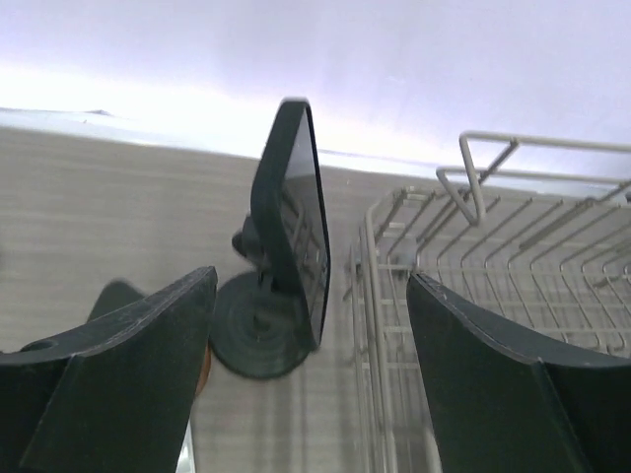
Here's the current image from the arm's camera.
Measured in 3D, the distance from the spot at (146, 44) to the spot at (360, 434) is 449 millimeters.
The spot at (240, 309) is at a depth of 378 millimeters.
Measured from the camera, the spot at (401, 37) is 391 millimeters away.
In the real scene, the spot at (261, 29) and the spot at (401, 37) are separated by 142 millimeters, point to point.
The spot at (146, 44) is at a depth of 403 millimeters.
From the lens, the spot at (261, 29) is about 385 millimeters away.
